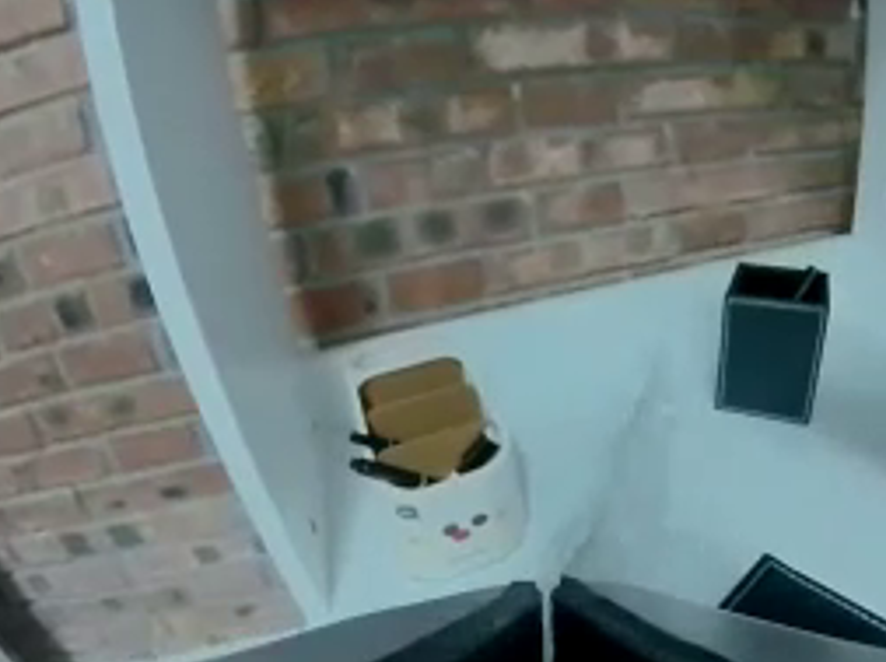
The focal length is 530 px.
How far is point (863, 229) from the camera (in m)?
0.615
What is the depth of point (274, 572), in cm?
64.1
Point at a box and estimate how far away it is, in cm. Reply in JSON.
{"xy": [775, 309], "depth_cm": 40.3}
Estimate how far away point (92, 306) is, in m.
0.450
